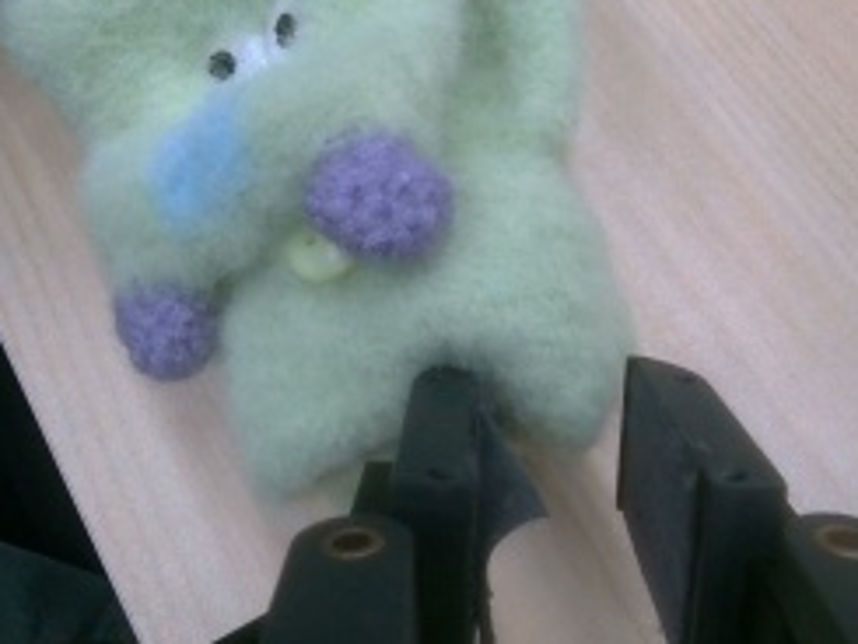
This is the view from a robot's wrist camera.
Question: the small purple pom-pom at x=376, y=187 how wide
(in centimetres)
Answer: 2.2cm

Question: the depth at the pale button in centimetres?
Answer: 12.2cm

